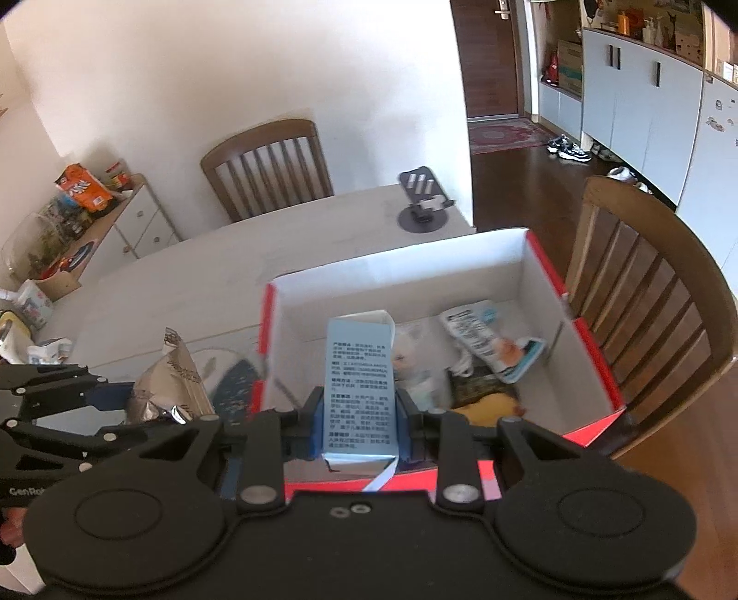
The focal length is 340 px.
Query: Need the farther of the light blue carton seen at column 360, row 397 and the white wrapped packet seen at column 480, row 336 from the camera.
Result: the white wrapped packet
Query: Need the farther of the spot at pixel column 381, row 115 and the spot at pixel column 503, row 400 from the camera.
Result: the spot at pixel column 381, row 115
Query: Need the farther of the spot at pixel column 325, row 316 and the spot at pixel column 485, row 178 from the camera.
Result: the spot at pixel column 485, row 178
Query: Need the farther of the spot at pixel column 594, row 202 and the spot at pixel column 440, row 383 from the camera.
Result: the spot at pixel column 594, row 202
Query: How far back from the lens is the spot at pixel column 595, row 104?
Result: 147.4 cm
